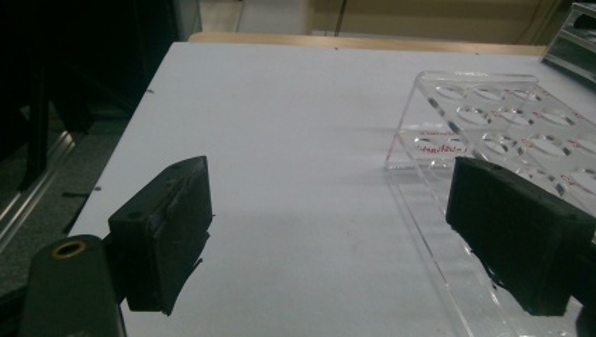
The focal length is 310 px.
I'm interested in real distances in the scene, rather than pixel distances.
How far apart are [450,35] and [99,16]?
154.4 centimetres

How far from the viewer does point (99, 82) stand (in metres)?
1.21

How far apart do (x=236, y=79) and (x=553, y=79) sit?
384 mm

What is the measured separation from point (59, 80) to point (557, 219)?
57.64 inches

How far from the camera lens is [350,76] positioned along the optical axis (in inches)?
13.14

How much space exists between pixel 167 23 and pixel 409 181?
1.32 metres

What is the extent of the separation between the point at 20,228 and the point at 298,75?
107.6 centimetres

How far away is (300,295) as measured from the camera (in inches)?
5.86

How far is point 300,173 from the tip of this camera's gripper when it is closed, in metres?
0.10

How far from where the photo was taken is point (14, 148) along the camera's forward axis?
3.529ft

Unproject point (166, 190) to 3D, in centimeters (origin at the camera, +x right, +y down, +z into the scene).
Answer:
(-3.2, 0.5, 7.4)

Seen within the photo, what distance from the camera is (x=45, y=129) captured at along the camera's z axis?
1068mm

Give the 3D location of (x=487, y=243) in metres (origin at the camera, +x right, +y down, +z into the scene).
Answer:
(0.052, 0.021, 0.084)

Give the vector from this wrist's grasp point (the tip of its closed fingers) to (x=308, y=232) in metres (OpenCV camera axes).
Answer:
(-0.004, 0.035, 0.065)

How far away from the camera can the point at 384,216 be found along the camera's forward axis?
190 millimetres

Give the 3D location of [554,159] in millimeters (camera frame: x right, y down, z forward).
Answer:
(110, -4, 130)

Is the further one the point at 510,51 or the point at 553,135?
the point at 510,51

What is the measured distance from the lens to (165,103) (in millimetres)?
265

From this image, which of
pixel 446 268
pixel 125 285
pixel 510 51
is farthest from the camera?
pixel 510 51

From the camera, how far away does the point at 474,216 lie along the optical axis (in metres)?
0.09

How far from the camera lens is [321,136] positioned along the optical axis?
0.806ft

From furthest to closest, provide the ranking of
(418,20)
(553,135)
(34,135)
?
(418,20) → (34,135) → (553,135)

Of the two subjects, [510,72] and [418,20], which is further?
[418,20]

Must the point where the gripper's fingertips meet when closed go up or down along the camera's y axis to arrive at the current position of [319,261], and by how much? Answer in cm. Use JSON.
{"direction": "down", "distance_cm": 4.8}

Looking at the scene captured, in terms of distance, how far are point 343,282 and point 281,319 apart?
0.119ft

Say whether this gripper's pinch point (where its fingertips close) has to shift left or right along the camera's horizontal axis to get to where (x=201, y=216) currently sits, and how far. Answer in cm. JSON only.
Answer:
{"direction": "left", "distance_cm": 3.7}
